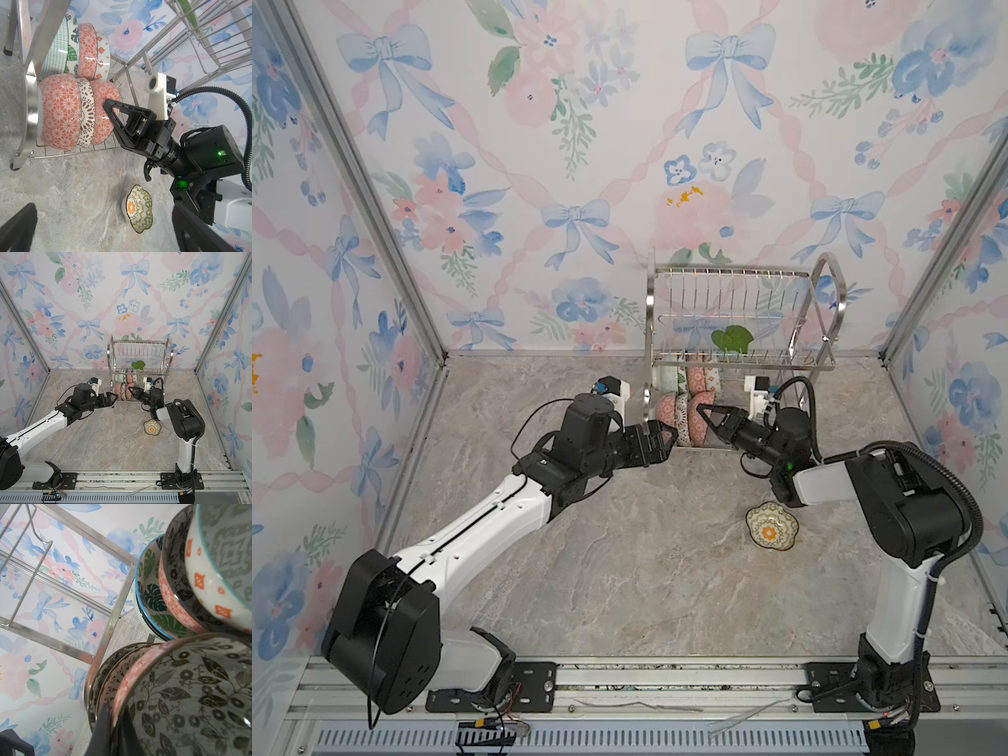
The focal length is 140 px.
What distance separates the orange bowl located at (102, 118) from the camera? 222 millimetres
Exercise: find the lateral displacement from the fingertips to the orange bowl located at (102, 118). 4 millimetres left
